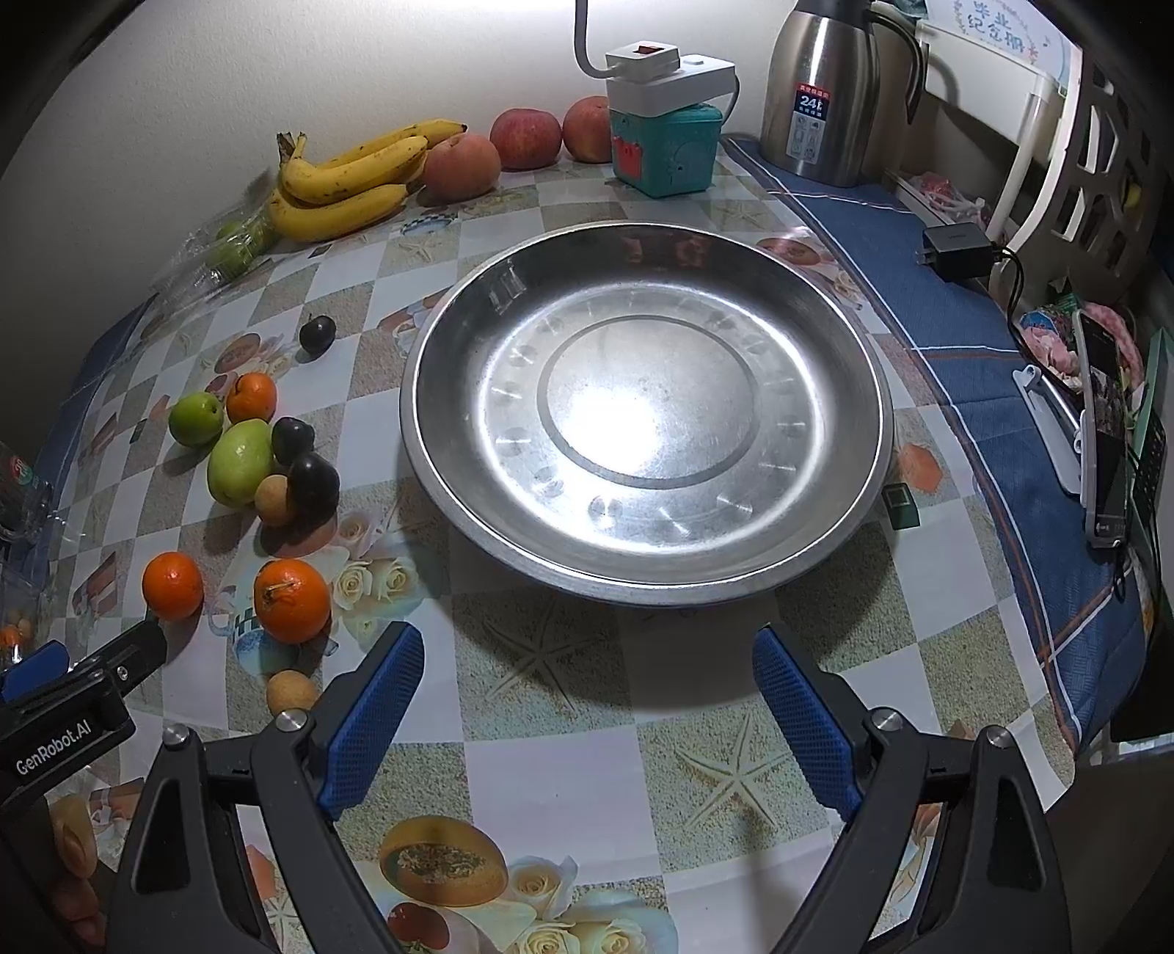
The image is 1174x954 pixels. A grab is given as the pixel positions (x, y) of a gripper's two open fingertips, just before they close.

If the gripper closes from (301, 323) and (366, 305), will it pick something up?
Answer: No

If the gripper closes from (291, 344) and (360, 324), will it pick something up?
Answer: Yes

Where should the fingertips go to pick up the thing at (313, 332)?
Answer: [[296, 354], [348, 327]]

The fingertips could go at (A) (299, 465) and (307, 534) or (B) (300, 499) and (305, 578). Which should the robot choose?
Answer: A

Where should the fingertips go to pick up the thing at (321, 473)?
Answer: [[269, 542], [340, 457]]

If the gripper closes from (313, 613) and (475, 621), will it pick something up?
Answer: No

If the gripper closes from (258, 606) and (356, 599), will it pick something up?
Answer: Yes

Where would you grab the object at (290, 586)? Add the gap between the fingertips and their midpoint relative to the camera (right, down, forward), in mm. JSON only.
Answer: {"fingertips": [[252, 604], [363, 583]], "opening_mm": 69, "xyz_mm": [-129, 41, 174]}

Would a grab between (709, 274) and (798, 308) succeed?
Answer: No

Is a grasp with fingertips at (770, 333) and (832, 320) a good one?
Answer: Yes

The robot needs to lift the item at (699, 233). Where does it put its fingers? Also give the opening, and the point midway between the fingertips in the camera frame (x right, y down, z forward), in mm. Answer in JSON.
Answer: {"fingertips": [[395, 381], [502, 374]], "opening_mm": 62, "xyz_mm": [-73, -68, 224]}

